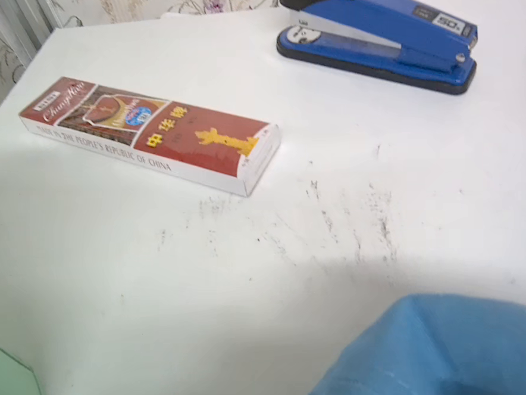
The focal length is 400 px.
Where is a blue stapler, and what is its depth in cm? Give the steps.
Location: (362, 30)
Edges: (284, 6), (471, 48)
Apparent size = sqrt((471 - 284)^2 + (48 - 6)^2) = 192 px
Real size ≈ 13.7 cm
Distance from the camera = focal length * real size / apparent size = 400 * 13.7 / 192 = 28.5 cm
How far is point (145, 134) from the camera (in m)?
0.267
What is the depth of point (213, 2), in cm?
42.4
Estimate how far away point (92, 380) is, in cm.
18.4
